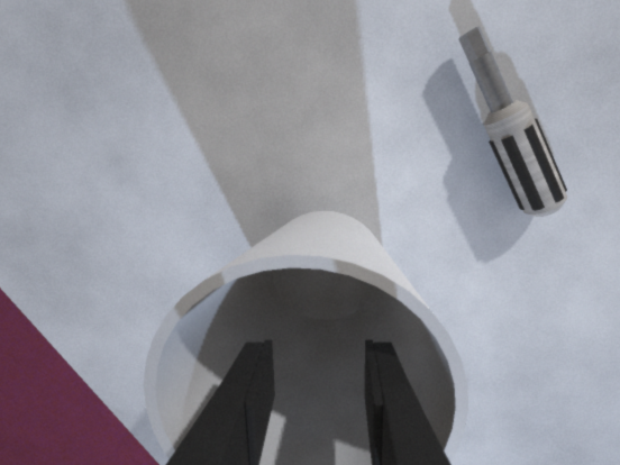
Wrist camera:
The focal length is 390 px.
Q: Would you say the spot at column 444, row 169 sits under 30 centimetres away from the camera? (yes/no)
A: yes
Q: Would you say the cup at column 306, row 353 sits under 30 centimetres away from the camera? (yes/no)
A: yes
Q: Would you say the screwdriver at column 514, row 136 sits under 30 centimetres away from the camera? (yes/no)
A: yes
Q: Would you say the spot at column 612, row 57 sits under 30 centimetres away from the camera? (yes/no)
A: yes
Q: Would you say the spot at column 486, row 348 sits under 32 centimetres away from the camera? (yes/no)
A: yes
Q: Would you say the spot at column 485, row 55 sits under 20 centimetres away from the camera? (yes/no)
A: yes
